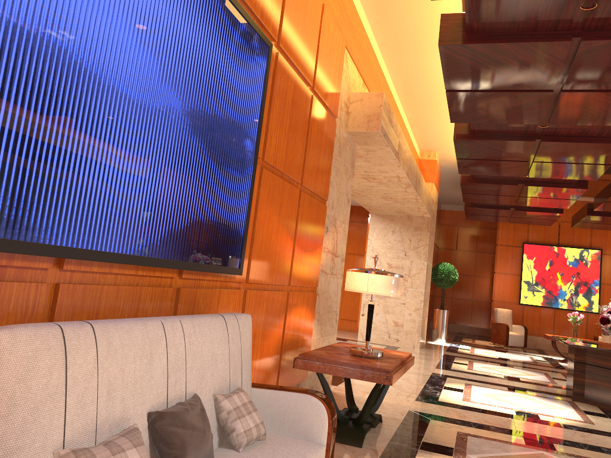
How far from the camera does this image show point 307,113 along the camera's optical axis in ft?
13.8

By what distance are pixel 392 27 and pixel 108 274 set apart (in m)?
5.07

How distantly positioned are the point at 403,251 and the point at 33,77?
33.4 feet

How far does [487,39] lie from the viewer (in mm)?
4447

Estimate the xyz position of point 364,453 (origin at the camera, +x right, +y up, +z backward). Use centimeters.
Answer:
(41, -172, -369)

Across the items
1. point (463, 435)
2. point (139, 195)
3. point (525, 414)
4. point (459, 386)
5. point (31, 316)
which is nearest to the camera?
point (31, 316)

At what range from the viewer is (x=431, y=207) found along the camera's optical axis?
36.8 ft

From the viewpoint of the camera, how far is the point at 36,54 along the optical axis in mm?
1629

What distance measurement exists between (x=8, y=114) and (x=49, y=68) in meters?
0.22

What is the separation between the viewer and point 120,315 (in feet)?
7.15

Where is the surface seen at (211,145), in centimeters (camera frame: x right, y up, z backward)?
(-48, 32, -269)

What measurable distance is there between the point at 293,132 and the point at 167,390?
2.35 m

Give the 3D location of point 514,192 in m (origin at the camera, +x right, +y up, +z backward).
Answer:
(4.08, 0.29, -10.35)

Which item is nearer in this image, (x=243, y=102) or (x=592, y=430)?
(x=243, y=102)

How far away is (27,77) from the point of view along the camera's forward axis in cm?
160

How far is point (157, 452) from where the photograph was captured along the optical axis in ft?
6.06

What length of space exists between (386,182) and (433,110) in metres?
1.75

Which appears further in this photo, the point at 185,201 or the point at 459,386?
the point at 459,386

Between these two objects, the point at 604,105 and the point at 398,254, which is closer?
the point at 604,105

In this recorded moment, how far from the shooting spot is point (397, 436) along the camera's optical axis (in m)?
4.21

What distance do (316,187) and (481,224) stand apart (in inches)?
558

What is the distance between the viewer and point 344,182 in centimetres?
563

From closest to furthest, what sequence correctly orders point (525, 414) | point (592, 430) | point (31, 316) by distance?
point (31, 316) → point (592, 430) → point (525, 414)
